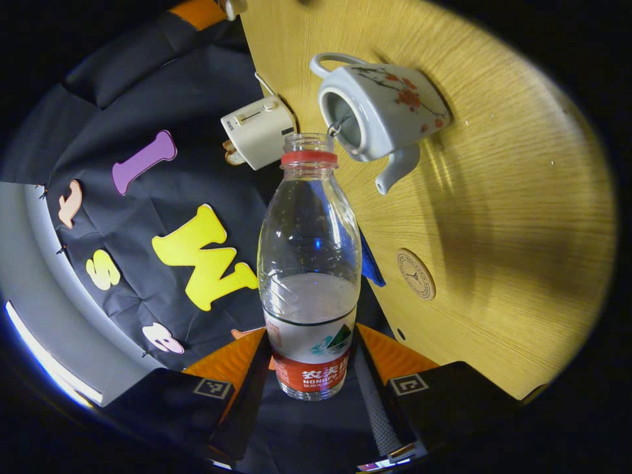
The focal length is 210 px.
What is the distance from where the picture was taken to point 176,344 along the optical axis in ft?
2.204

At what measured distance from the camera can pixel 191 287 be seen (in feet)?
2.049

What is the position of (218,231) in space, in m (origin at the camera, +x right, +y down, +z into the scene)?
(-0.298, -0.021, 0.598)

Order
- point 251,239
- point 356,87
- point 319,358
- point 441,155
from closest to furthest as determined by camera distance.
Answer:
point 356,87 → point 319,358 → point 441,155 → point 251,239

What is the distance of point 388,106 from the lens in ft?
0.236

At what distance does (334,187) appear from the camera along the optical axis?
4.12 inches

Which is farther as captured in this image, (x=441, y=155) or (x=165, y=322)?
(x=165, y=322)

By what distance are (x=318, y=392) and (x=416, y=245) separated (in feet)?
0.687

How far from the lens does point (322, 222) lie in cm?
9.7

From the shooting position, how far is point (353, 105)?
0.078 m

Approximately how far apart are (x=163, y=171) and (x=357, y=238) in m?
0.739

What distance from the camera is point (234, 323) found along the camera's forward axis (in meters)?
0.674

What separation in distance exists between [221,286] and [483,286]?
68.8 centimetres

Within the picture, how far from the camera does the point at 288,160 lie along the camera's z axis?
100 millimetres

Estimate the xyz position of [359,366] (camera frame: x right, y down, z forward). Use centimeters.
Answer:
(2.6, 8.5, 9.9)

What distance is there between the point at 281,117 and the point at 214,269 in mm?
538

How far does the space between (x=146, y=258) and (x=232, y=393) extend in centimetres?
81.4

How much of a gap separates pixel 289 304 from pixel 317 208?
5.4cm

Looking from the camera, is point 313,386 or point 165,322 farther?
point 165,322

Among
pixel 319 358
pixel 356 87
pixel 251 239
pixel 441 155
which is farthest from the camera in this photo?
pixel 251 239

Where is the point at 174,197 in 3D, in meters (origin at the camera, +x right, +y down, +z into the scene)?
(-0.465, -0.152, 0.568)

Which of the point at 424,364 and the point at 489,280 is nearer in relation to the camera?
the point at 424,364

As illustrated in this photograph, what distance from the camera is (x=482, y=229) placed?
0.389ft
